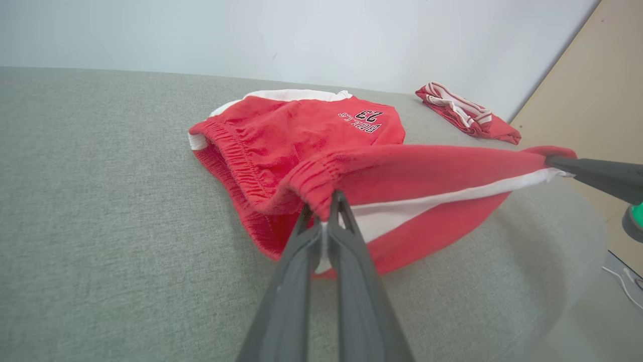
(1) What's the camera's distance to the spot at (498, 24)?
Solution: 0.769 m.
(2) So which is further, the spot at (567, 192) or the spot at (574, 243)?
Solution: The spot at (567, 192).
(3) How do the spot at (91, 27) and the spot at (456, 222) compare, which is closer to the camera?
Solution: The spot at (456, 222).
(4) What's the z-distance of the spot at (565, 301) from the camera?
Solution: 0.249 m.
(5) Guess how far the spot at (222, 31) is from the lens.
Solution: 0.477 m.
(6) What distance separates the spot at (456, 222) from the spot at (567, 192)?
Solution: 0.439 m.
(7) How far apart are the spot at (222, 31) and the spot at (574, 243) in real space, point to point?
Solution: 0.702 m.
